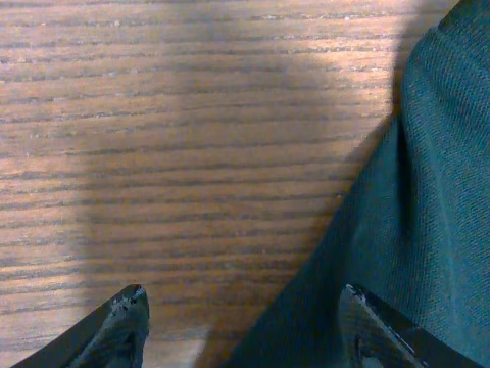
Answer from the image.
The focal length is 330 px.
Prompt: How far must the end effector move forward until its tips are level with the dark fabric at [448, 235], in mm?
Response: That'd be 20 mm.

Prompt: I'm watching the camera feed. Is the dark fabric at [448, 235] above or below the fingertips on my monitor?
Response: The dark fabric at [448, 235] appears above the fingertips in the picture.

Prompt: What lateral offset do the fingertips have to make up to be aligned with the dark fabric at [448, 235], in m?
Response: Should be 0.068 m to the right.

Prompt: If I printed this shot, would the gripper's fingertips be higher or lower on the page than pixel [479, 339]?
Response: The gripper's fingertips are higher in the shot.

